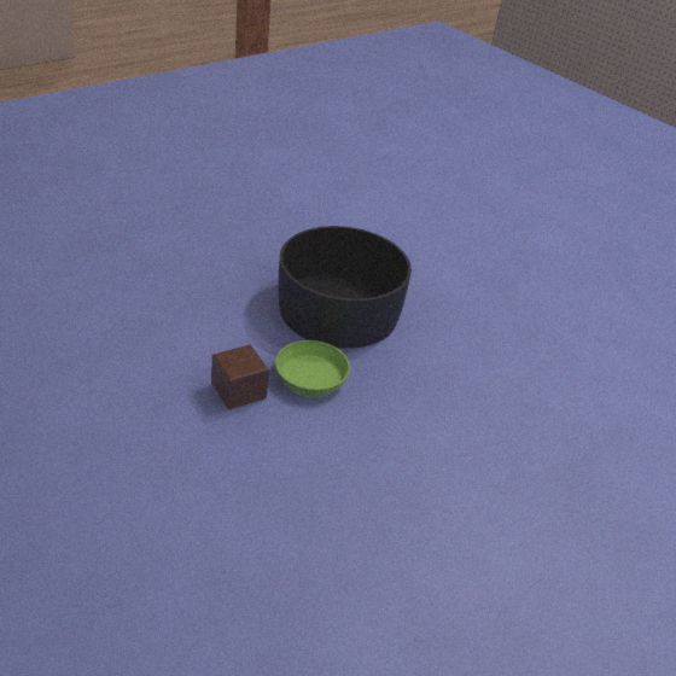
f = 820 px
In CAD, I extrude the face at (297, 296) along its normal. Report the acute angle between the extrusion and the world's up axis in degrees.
around 89 deg
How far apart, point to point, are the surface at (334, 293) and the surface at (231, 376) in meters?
around 0.160 m
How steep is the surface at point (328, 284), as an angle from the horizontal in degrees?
around 0 deg
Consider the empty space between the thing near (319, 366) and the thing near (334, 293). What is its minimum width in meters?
around 0.010 m
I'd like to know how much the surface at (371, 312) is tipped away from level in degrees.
around 89 deg
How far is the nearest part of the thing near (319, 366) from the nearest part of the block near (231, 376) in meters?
around 0.013 m
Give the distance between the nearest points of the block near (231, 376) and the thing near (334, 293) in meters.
around 0.058 m
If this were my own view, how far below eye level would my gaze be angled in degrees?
around 39 deg
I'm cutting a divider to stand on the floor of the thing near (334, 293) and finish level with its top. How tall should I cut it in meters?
around 0.044 m
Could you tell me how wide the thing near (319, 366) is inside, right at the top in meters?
around 0.051 m
